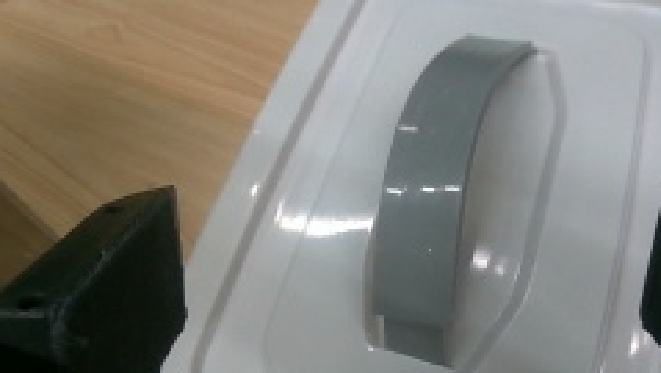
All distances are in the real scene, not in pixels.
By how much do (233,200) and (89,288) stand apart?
0.148m

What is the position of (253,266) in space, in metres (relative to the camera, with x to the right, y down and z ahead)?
(-0.026, 0.027, 0.206)

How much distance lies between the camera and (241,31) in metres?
0.275

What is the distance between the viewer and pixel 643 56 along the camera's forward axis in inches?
8.54

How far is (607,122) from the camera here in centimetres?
20.5

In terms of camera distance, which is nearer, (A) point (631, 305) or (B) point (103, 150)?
(A) point (631, 305)

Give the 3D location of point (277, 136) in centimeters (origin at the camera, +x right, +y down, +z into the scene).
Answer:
(-1.9, -1.9, 22.8)

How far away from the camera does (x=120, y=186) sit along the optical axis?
0.245 metres

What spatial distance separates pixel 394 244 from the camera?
169mm

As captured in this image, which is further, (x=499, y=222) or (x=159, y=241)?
(x=499, y=222)

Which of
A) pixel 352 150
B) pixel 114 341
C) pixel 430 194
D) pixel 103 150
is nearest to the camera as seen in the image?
pixel 114 341

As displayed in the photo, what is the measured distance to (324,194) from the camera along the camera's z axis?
22.2 cm

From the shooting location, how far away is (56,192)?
24.9 cm

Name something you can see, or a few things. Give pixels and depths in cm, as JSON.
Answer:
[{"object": "grey handle", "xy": [446, 197], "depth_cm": 16.3}, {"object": "lid", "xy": [598, 142], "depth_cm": 20.2}]

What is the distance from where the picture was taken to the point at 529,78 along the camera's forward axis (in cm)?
22.0

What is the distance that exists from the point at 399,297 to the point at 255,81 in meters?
0.128

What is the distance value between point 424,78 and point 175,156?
11.2 cm
